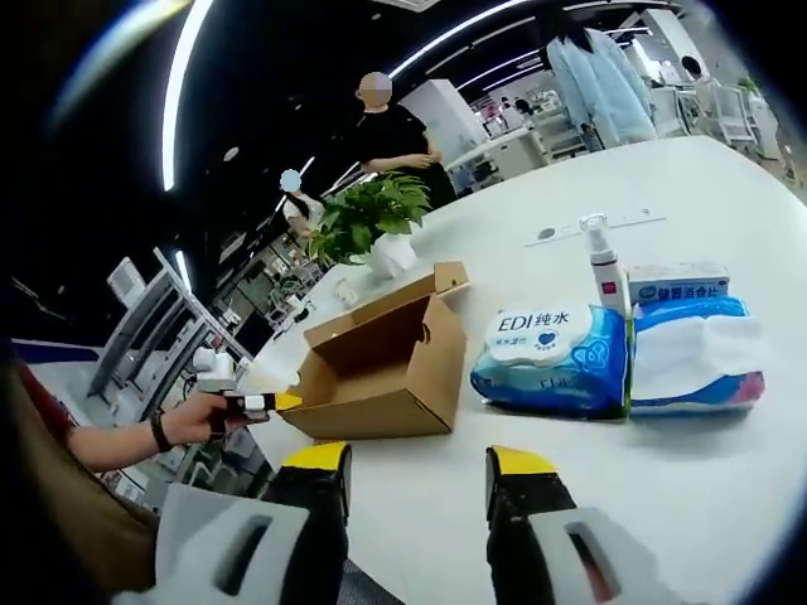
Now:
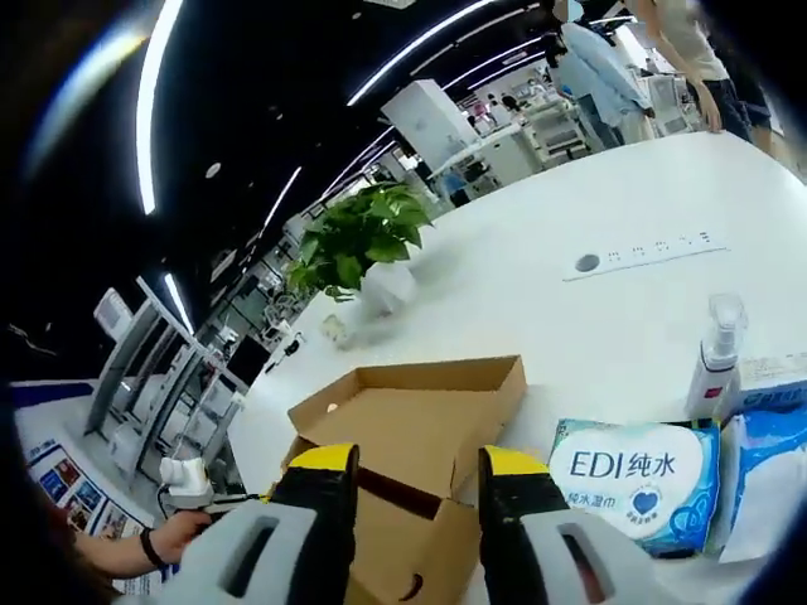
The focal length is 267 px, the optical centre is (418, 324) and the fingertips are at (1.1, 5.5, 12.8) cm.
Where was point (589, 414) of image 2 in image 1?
[519, 307]
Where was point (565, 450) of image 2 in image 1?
[496, 320]
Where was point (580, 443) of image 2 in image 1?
[506, 315]
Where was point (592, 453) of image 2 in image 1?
[512, 318]
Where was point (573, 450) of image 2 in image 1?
[501, 319]
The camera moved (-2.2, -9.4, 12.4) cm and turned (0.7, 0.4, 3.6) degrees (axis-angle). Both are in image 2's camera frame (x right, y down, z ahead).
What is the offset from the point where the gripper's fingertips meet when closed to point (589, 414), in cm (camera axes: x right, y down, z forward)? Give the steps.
In image 1: (519, 307)
Lens distortion: too large to triangulate
Estimated depth ~ 20.7 cm
Right of the camera ~ 16.4 cm
Down from the camera ~ 8.6 cm
From the fingertips = (right, down, depth) - fingertips = (16.4, 8.6, 20.7) - (1.1, 5.5, 12.8) = (15.3, 3.1, 7.9) cm
Would closing now pinch that exact spot? no
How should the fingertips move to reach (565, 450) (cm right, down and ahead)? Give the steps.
In image 1: (496, 320)
Lens distortion: too large to triangulate
Estimated depth ~ 15.0 cm
Right of the camera ~ 10.2 cm
Down from the camera ~ 8.8 cm
From the fingertips = (right, down, depth) - fingertips = (10.2, 8.8, 15.0) - (1.1, 5.5, 12.8) = (9.1, 3.3, 2.2) cm
Would closing now pinch that exact spot? no
